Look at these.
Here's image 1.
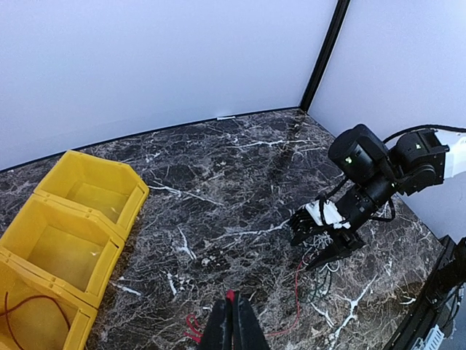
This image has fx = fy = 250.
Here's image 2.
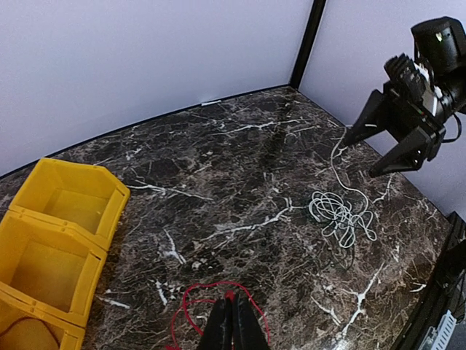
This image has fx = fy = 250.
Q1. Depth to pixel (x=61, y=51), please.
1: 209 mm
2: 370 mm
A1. 2: 370 mm

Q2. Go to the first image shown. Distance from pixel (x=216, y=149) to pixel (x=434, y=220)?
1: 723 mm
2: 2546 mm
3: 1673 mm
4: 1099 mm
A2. 1: 723 mm

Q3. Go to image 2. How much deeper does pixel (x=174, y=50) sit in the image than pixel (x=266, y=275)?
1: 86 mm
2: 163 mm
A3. 2: 163 mm

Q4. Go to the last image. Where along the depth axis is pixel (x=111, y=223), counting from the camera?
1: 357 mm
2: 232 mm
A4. 1: 357 mm

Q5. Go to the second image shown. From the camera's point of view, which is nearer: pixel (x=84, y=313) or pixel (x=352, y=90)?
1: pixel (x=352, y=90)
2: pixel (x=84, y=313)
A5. 2: pixel (x=84, y=313)

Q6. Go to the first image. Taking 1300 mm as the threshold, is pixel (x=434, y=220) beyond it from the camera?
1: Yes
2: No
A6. 2: No

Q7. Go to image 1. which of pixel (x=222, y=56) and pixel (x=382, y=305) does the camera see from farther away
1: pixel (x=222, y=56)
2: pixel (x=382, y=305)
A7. 1: pixel (x=222, y=56)

